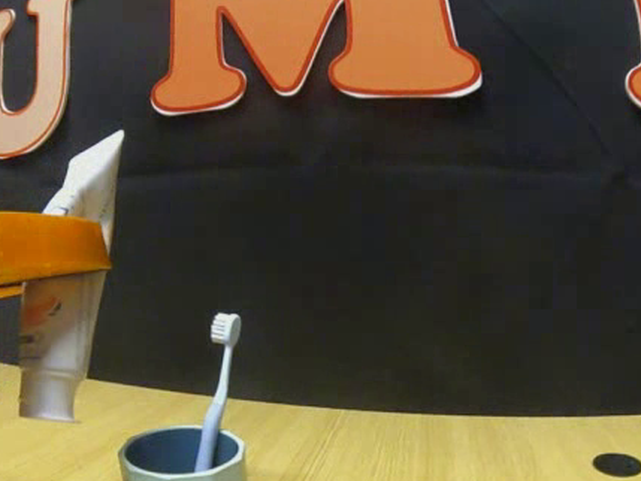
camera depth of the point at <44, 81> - 59 cm
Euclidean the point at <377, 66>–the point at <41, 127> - 48 cm
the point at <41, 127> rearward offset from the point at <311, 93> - 11 cm
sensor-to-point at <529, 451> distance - 41 cm
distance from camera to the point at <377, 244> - 51 cm
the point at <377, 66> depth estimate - 47 cm
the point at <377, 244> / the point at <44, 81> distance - 55 cm
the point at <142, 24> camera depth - 54 cm
